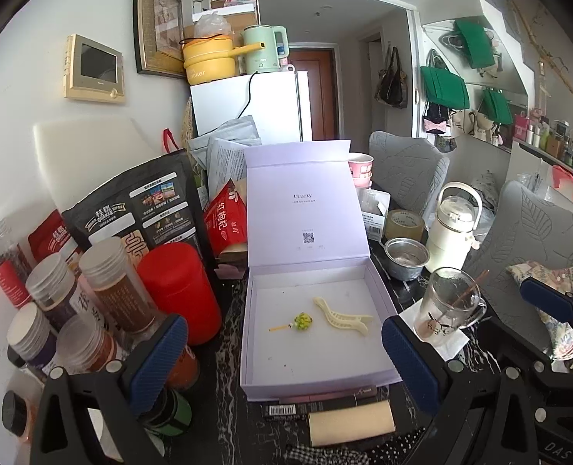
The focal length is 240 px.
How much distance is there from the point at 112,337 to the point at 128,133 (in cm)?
52.9

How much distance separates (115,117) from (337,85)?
3.64 metres

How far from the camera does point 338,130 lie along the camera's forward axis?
12.056 ft

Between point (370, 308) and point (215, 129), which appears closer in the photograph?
point (370, 308)

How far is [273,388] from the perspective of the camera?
0.24 meters

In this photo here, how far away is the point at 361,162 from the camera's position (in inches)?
21.07

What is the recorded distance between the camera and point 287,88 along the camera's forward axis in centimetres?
89.2

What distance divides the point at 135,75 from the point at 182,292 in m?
0.69

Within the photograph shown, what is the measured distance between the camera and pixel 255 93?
34.42 inches

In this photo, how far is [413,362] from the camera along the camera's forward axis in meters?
0.07

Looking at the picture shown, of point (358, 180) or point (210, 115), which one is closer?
point (358, 180)

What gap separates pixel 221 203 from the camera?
19.16 inches

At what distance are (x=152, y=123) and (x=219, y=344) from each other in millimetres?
707

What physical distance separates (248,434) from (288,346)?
15.2cm

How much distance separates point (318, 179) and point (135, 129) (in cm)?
51.4

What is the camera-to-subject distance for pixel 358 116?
2.99 meters

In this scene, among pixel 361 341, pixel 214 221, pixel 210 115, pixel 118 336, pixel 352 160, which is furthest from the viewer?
pixel 210 115

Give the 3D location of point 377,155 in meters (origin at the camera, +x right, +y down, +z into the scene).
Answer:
(0.370, -0.316, 0.877)

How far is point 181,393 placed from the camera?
0.27 m

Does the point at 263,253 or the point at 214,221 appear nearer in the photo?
the point at 263,253

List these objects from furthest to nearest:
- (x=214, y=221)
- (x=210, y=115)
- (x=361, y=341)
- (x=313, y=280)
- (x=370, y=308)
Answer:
(x=210, y=115), (x=214, y=221), (x=313, y=280), (x=370, y=308), (x=361, y=341)

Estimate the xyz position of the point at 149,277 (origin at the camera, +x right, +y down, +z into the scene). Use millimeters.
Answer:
(-182, 57, 271)

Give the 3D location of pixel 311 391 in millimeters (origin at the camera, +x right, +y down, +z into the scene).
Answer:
(33, 199, 247)
